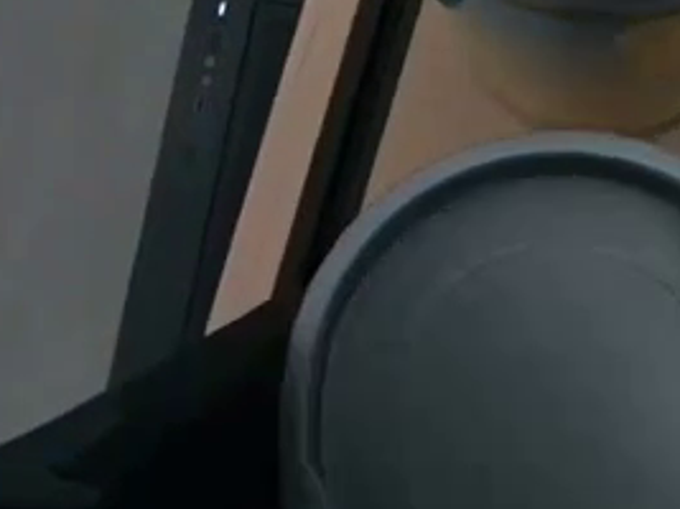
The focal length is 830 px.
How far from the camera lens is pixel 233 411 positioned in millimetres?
81

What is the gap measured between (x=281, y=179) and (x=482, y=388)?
0.13 meters

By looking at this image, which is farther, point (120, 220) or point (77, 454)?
point (120, 220)

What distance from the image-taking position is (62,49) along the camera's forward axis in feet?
3.97

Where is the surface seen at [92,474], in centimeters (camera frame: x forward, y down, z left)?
(6.5, 1.6, 1.7)

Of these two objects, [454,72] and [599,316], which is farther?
[454,72]

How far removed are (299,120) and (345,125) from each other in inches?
0.51

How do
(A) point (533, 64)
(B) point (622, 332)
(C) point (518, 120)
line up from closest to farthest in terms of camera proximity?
(B) point (622, 332) < (A) point (533, 64) < (C) point (518, 120)

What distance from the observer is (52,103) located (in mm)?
1211

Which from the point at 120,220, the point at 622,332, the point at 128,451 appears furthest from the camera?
the point at 120,220

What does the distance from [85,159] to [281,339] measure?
1.16 m

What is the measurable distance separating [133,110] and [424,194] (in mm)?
1133

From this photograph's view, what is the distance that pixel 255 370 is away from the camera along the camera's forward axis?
86mm

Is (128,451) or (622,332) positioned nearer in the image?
(128,451)

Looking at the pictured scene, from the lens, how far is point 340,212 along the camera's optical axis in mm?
197

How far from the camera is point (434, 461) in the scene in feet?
0.32

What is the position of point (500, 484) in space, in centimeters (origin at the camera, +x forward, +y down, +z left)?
(9.5, 2.7, -1.9)

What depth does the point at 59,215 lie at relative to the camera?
1202 mm

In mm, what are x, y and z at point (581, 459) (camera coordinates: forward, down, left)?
(93, 24, -28)

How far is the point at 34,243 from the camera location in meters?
1.21

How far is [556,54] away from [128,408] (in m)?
0.07

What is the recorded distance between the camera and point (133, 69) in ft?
3.86

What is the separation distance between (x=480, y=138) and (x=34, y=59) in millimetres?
1163
